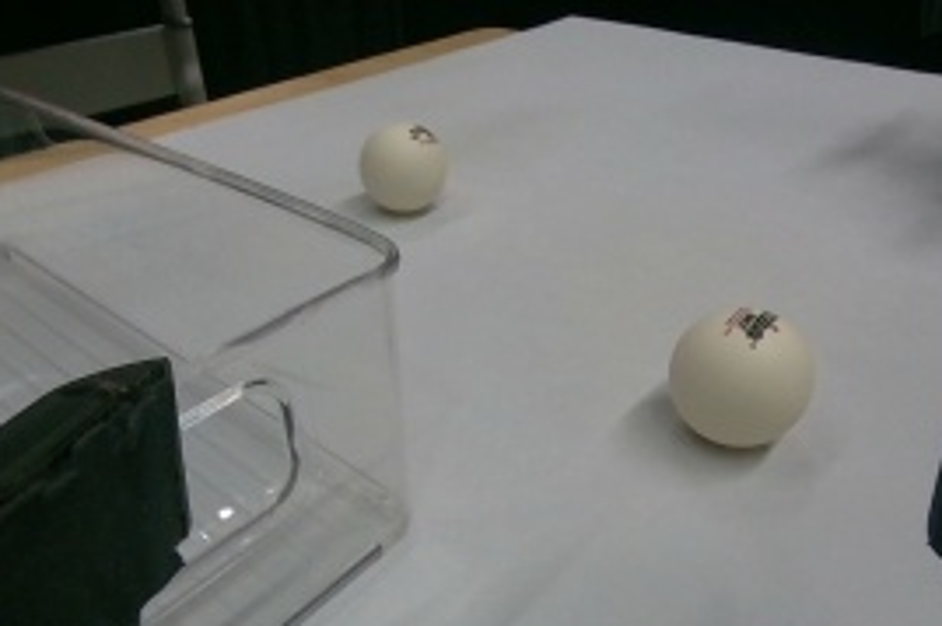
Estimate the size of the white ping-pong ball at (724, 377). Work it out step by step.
Physical span: about 3.8 cm
Endpoints: (670, 377), (814, 377)
Span in pixels = 814 - 670 = 144 px
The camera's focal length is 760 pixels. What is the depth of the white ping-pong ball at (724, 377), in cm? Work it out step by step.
Depth = focal length * physical span / span in pixels = 760 * 3.8 / 144 = 20.1 cm
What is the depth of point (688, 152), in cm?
42.0
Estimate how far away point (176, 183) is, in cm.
20.6
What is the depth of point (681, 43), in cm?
61.9
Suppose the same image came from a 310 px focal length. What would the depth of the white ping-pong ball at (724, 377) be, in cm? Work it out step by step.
Depth = focal length * physical span / span in pixels = 310 * 3.8 / 144 = 8.2 cm
